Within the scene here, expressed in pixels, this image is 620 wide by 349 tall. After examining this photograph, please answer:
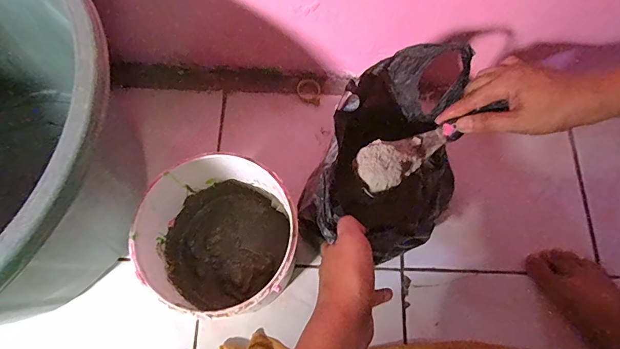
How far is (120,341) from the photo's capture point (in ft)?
1.816

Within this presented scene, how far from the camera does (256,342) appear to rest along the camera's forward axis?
0.555 m

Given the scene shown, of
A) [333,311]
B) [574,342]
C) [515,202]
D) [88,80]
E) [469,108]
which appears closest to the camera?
[333,311]

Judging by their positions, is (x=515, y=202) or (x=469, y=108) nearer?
(x=469, y=108)

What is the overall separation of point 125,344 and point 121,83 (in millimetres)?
427

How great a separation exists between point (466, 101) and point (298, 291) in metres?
0.361

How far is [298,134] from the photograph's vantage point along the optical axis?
674mm

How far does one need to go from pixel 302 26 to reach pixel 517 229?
463 millimetres

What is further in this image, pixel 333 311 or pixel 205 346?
pixel 205 346

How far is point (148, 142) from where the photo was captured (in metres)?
0.642

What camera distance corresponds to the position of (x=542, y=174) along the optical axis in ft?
2.110

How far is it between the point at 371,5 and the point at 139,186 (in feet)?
1.440

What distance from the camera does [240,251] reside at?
58.1 cm

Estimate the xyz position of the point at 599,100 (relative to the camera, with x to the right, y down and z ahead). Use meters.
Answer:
(0.267, -0.068, 0.364)

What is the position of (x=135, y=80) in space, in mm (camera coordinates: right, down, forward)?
(-309, -166, 696)

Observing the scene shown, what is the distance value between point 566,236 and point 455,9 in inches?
15.42

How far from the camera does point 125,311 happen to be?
1.834 ft

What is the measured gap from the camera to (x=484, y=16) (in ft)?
1.824

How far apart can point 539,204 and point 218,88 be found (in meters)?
0.571

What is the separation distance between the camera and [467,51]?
1.413 ft

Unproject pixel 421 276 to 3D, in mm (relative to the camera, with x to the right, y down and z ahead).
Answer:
(170, 155, 599)

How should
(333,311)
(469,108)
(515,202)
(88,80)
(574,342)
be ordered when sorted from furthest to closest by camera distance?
1. (515,202)
2. (574,342)
3. (469,108)
4. (88,80)
5. (333,311)

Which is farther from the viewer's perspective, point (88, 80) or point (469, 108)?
point (469, 108)
